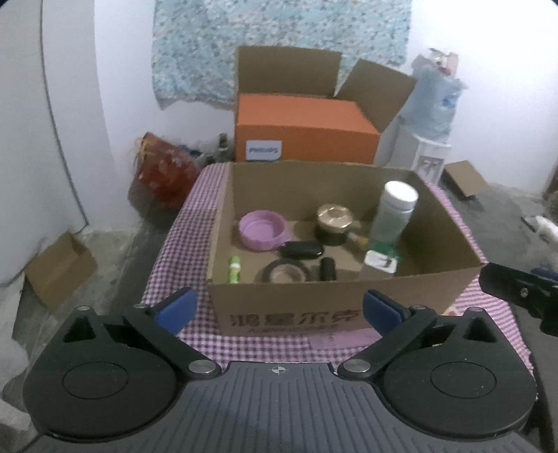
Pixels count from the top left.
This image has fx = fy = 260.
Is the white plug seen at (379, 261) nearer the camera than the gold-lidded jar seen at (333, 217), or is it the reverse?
white plug
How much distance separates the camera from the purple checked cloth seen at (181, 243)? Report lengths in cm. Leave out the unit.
39.5
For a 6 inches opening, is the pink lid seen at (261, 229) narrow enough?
yes
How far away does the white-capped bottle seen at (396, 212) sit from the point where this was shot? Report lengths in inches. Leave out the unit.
13.6
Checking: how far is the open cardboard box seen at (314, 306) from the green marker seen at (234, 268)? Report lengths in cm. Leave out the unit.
13.9
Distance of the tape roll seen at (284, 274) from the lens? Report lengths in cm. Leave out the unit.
35.5
